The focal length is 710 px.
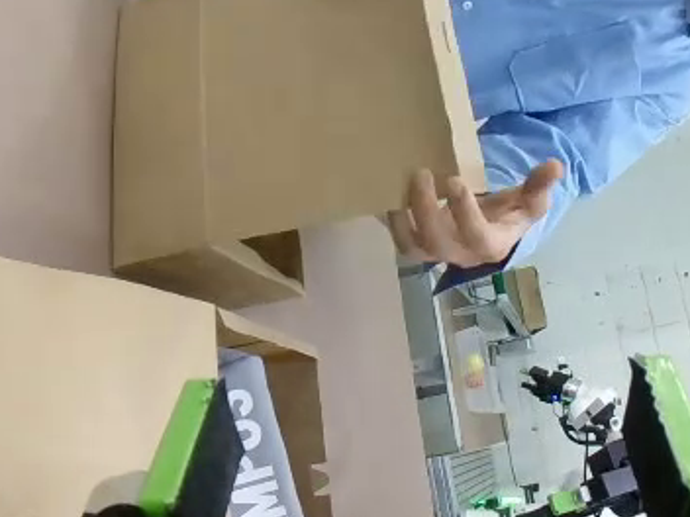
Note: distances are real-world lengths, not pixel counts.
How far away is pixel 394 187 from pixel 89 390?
0.23 metres

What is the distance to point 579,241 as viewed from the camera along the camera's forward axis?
12.905 feet

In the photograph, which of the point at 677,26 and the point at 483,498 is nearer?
the point at 677,26

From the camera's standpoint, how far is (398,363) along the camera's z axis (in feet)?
3.97

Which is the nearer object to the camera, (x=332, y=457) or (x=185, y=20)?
(x=185, y=20)

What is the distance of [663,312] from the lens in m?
3.65

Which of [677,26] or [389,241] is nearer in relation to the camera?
[677,26]

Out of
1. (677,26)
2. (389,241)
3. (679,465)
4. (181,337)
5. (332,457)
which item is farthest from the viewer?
(389,241)

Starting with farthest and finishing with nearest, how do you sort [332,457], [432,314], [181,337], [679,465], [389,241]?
[432,314], [389,241], [332,457], [181,337], [679,465]

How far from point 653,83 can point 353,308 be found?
531 millimetres

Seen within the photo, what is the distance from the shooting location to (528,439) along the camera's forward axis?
326.5 cm

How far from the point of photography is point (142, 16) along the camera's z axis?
0.55m

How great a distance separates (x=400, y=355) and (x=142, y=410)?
33.91 inches

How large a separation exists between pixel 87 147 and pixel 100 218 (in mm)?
54

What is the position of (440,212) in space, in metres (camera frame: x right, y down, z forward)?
(0.061, -0.029, 0.455)

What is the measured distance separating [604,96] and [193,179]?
0.44 metres

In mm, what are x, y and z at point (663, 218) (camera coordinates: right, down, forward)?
(1835, -210, 3822)

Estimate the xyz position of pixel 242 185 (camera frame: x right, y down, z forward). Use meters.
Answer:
(-0.072, -0.051, 0.493)

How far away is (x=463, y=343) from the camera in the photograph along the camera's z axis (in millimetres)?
2269

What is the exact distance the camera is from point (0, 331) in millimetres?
336

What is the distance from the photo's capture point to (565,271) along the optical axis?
3899 mm

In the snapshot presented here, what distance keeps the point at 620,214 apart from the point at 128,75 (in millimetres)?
3809

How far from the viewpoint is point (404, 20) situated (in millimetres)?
470
